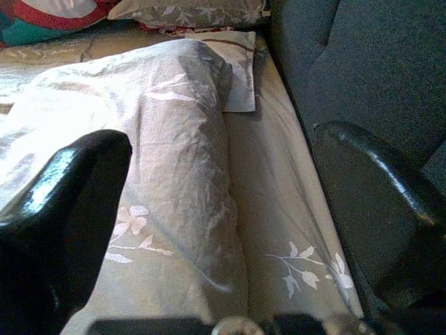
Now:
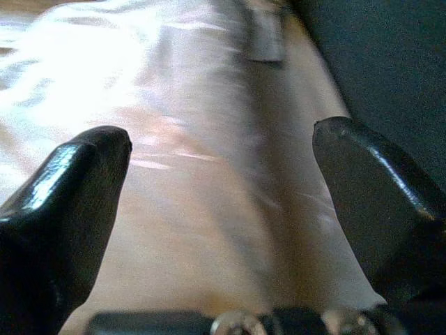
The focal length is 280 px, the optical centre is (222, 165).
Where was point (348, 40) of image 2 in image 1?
[313, 102]
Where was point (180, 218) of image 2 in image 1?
hidden
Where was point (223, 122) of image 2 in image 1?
[185, 209]
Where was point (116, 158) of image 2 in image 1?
on the gripper
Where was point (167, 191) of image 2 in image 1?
[127, 290]
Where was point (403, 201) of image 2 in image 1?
on the gripper
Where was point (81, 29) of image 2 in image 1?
[66, 95]
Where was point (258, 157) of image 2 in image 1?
[216, 242]
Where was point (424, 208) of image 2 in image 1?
on the gripper
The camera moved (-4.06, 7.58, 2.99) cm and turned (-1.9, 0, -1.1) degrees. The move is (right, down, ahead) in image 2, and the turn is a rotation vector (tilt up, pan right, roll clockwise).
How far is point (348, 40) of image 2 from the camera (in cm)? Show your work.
In image 1: (313, 102)
Lens distortion: small
Corrected for the turn = (313, 102) rotated by (1.9, 0, 1.1) degrees = (315, 94)
Shift in y = 94 - 40 = 54 px
Pixels from centre = 94 - 165 = -71 px
Depth = (focal length * move down - pixels from centre * move ahead) / shift = (280 * 7.58 - (-71) * 2.99) / 54 = (2122.4 - (-212.29)) / 54 = 2334.69 / 54 = 43.2 cm
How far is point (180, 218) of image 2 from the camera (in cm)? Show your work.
In image 1: hidden, so can't triangulate
Depth by eye ~ 18.7 cm
